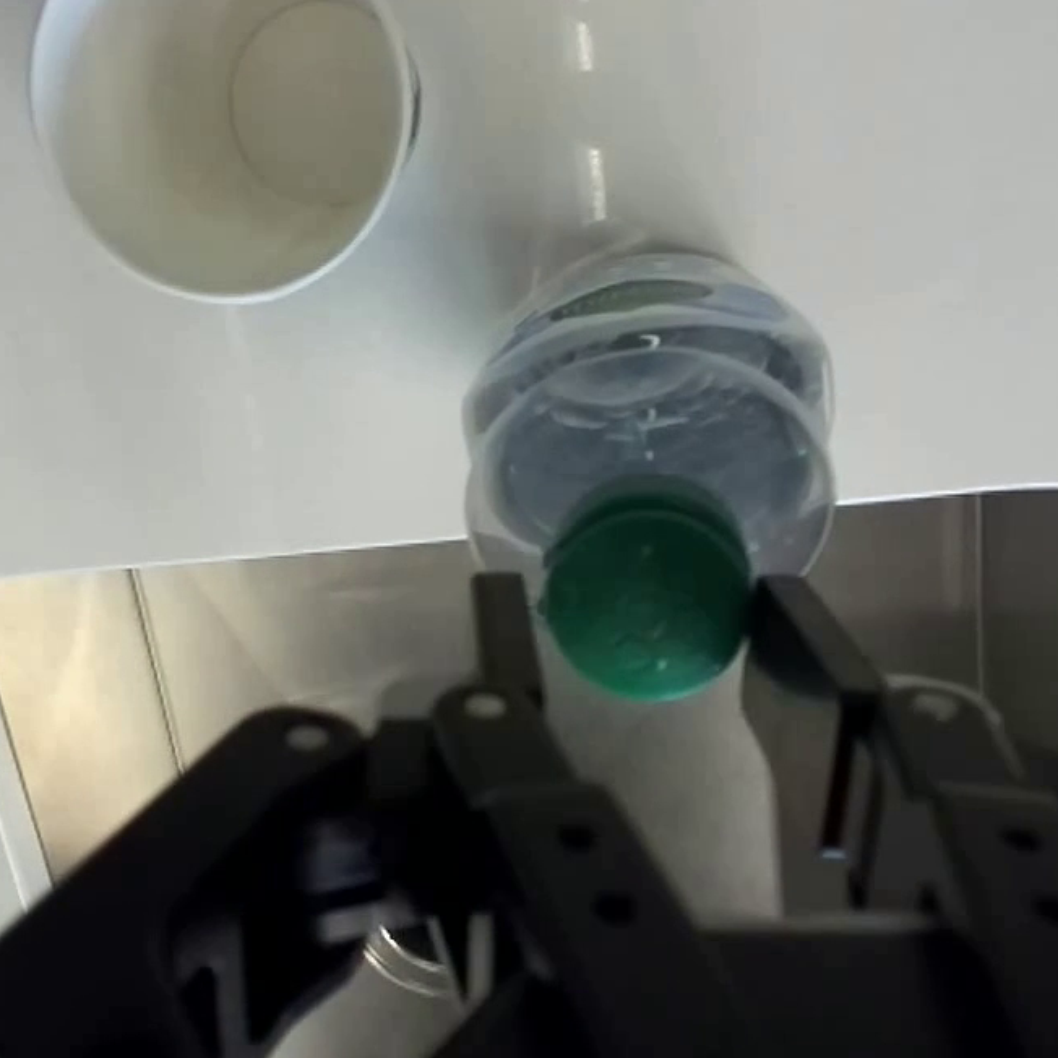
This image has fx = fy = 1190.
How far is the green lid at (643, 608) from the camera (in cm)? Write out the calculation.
Real size ~ 3.1 cm
Edge pixels: (635, 699), (654, 492)
Size in the image = sqrt((654 - 635)**2 + (699 - 492)**2) = 208 px
Depth = focal length * real size / size in the image = 1190 * 3.1 / 208 = 17.7 cm
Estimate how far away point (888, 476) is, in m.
0.383
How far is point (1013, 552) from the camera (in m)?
0.497
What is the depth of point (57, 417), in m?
0.424
